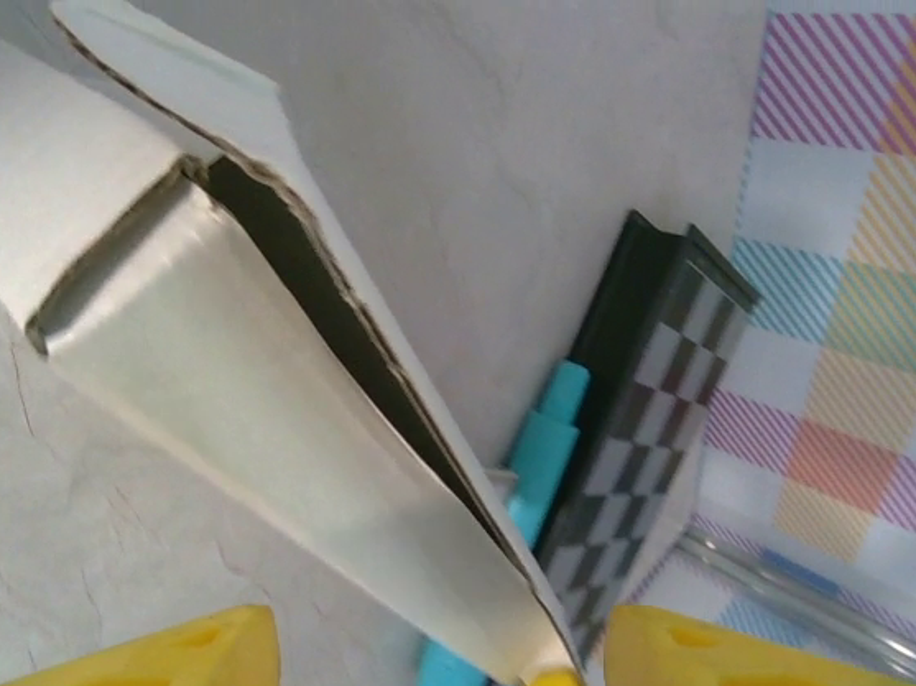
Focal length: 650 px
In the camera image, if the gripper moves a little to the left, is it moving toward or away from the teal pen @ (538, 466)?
away from
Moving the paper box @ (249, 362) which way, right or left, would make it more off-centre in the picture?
left
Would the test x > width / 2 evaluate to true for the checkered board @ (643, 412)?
yes
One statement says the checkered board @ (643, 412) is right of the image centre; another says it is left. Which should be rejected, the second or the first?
the second
